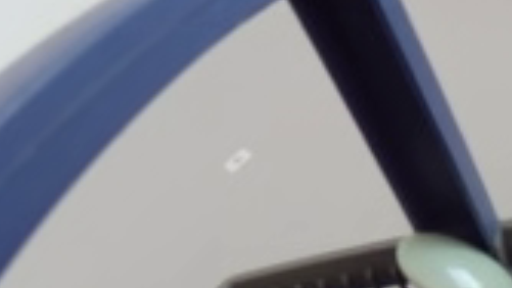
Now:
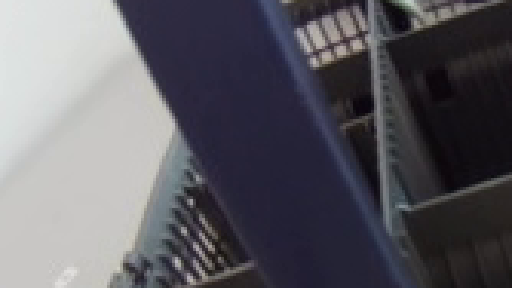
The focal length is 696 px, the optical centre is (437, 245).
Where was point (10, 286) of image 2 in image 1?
[179, 151]
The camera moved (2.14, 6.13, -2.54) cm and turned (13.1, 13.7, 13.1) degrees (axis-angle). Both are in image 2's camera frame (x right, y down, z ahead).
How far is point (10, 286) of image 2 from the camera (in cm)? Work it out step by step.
In image 1: (179, 151)
Lens distortion: too large to triangulate
Depth ≈ 44.7 cm
